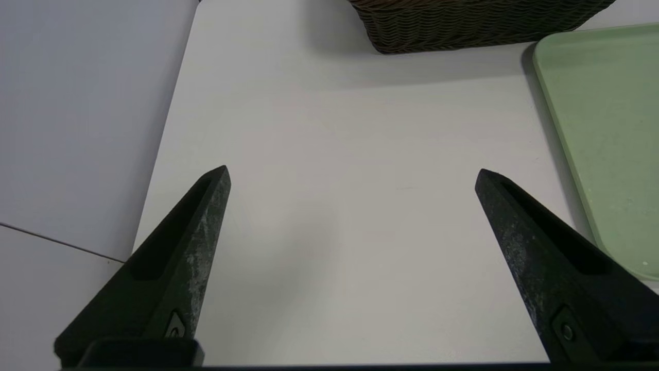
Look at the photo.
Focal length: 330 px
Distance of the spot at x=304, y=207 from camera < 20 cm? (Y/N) N.
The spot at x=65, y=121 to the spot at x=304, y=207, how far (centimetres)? About 22.0 cm apart.
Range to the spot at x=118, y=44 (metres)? I'd say 0.343 m.
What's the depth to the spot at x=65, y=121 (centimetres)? Estimated at 28.1 cm.
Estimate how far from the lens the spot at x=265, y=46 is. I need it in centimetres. I'd estimate 43.8 cm.
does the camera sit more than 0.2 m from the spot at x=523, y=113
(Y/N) Y.
